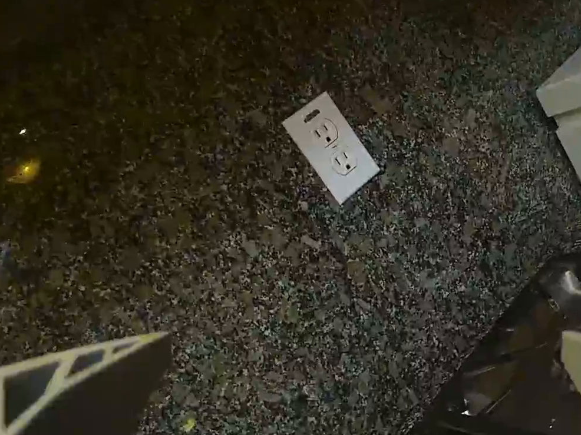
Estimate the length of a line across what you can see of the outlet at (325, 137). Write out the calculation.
Physical size ~ 11.1 cm
Edges: (303, 107), (360, 187)
Apparent size = sqrt((360 - 303)**2 + (187 - 107)**2) = 98 px
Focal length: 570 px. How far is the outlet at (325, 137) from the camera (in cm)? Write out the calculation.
Depth = focal length * physical size / apparent size = 570 * 11.1 / 98 = 64.6 cm
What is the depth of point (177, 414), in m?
0.531
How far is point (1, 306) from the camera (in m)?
0.471
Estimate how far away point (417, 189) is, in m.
0.703
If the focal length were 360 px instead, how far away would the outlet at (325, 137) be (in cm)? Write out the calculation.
Depth = focal length * physical size / apparent size = 360 * 11.1 / 98 = 40.8 cm
